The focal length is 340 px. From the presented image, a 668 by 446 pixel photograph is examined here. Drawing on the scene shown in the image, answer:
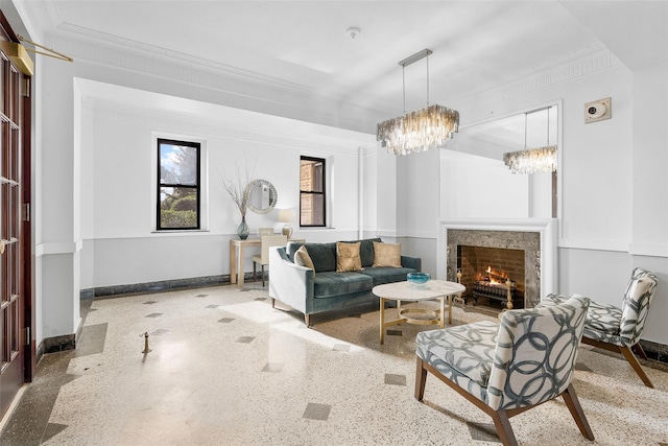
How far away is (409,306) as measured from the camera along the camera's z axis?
4289mm

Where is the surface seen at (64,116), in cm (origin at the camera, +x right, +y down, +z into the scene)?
(-234, -92, 293)

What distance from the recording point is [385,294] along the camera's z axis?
10.4ft

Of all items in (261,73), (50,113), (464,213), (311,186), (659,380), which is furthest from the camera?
(311,186)

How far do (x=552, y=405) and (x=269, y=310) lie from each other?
298 cm

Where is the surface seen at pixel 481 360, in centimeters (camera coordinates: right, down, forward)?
(75, 70, 173)

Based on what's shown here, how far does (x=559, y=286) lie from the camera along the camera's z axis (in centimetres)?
355

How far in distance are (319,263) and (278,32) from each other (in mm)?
2553

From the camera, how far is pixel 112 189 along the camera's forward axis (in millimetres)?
4855

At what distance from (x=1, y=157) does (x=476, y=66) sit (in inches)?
160

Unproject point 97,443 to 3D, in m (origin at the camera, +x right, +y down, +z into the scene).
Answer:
(-1.20, 1.12, 1.72)

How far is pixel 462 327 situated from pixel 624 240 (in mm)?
2060

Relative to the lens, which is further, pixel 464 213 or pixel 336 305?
pixel 464 213

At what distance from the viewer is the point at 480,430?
5.97ft

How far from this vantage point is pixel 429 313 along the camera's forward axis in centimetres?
377

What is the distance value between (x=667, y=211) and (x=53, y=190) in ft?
16.6

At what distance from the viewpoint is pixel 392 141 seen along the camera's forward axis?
11.6 ft

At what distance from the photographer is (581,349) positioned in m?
2.96

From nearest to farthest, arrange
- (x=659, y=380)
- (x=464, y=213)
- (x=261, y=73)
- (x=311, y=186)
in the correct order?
(x=659, y=380) < (x=261, y=73) < (x=464, y=213) < (x=311, y=186)

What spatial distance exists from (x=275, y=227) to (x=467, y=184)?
3.40 meters

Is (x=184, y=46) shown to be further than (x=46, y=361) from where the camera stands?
Yes

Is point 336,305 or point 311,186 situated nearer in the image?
point 336,305

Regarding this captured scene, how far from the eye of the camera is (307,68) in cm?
371
